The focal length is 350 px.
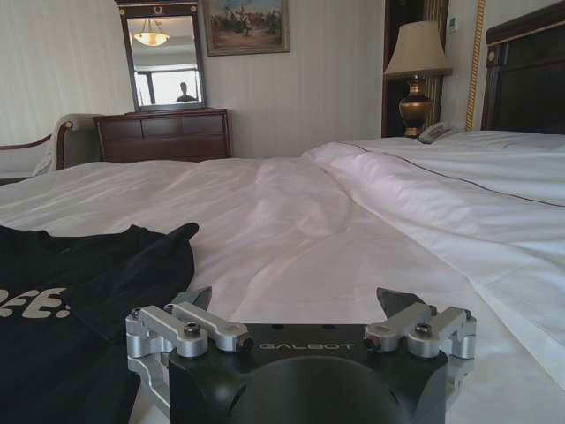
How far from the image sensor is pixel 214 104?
3.491m

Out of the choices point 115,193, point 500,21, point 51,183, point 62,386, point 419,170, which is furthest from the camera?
point 500,21

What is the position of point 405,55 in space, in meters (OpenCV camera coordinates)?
(0.812, -1.016, 2.181)

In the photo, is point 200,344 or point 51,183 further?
point 51,183

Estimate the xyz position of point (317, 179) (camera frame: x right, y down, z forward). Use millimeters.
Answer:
(113, -101, 998)

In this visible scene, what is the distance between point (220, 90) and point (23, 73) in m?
1.880

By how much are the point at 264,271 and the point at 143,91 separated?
343.7cm

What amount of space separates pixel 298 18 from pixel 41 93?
2.617m

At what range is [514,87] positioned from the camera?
1.684 metres

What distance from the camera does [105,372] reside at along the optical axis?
0.999 feet

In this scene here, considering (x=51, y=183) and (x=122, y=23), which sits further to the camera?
(x=122, y=23)

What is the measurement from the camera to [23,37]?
320.6 centimetres

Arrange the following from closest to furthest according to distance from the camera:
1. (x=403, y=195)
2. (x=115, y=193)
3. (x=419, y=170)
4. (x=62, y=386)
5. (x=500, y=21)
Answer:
(x=62, y=386) → (x=403, y=195) → (x=419, y=170) → (x=115, y=193) → (x=500, y=21)

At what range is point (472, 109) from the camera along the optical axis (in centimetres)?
206.5

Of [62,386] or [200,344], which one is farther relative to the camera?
[62,386]

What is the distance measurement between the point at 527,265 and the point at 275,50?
3.458 m

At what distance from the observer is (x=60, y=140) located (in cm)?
276.9

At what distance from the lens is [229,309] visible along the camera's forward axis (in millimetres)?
393

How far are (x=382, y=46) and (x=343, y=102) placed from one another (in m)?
0.644

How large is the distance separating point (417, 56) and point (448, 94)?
387mm

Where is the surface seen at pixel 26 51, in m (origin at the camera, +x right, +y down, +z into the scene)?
(-2.382, -1.545, 3.242)

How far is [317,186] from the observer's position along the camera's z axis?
3.062ft

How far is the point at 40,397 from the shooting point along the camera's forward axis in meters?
0.278
